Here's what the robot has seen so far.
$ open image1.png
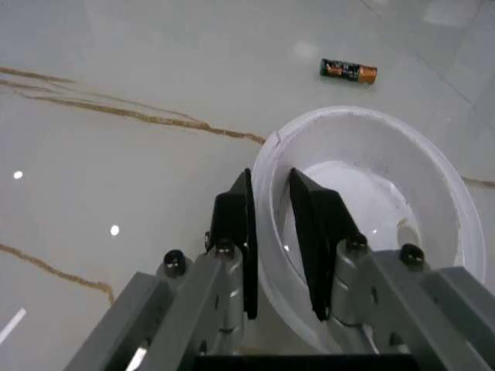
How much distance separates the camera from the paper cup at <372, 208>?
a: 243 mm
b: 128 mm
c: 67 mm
b
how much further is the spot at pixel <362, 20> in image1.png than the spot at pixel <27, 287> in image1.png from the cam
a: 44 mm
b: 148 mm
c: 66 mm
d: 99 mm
b
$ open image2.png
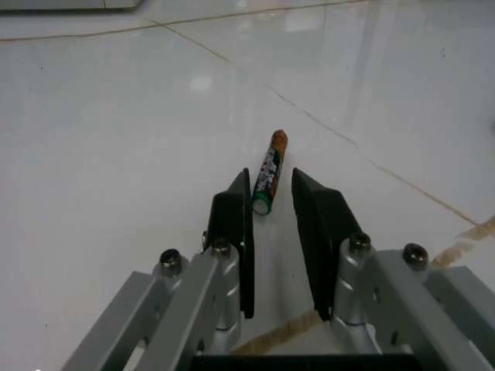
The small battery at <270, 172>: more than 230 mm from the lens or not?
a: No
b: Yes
a
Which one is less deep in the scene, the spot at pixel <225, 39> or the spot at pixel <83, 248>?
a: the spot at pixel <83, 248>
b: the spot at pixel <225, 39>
a
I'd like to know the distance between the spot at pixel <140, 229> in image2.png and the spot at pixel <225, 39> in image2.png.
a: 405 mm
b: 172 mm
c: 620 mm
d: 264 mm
b
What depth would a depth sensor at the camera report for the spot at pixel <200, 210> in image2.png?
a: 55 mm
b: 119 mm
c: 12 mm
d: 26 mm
b
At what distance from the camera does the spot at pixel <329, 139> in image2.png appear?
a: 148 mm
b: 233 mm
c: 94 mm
a
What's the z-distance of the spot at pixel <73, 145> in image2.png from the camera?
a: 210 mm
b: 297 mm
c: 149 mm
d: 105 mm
c
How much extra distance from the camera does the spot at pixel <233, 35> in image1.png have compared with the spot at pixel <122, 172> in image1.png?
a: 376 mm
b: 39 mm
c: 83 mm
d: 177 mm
c
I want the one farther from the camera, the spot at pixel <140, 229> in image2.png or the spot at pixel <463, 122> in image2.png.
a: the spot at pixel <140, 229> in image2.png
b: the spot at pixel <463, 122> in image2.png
b
